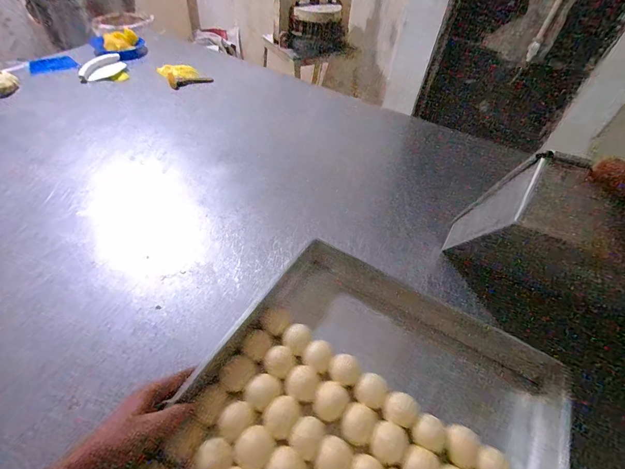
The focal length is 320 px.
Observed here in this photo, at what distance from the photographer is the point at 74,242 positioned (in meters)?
0.57

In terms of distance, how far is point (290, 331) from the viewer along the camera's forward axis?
0.47m

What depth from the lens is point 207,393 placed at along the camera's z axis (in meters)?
0.39

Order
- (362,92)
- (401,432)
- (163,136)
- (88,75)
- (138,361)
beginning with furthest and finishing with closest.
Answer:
(362,92) → (88,75) → (163,136) → (138,361) → (401,432)

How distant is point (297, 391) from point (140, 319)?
0.26m

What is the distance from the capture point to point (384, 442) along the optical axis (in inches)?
15.51

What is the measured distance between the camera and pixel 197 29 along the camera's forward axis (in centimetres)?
241.0

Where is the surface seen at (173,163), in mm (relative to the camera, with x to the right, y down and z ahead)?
(-320, -162, 739)

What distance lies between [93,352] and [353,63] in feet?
6.61

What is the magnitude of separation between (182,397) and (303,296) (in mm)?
216

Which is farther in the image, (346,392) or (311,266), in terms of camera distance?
(311,266)

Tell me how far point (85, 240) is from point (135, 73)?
72.9cm

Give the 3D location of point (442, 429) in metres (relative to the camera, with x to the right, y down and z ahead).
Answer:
(0.164, 0.246, 0.406)

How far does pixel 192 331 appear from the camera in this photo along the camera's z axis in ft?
1.60

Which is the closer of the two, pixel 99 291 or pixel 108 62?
pixel 99 291

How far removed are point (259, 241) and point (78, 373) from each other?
33.0cm

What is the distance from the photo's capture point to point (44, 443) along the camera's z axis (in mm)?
376

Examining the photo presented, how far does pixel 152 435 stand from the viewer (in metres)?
0.34

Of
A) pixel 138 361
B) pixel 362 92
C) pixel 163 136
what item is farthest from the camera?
pixel 362 92

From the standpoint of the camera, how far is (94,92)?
91.6cm

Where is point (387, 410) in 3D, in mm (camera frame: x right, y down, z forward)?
(97, 228, 417)

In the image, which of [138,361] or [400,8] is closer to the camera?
[138,361]

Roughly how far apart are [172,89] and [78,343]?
81.7 centimetres
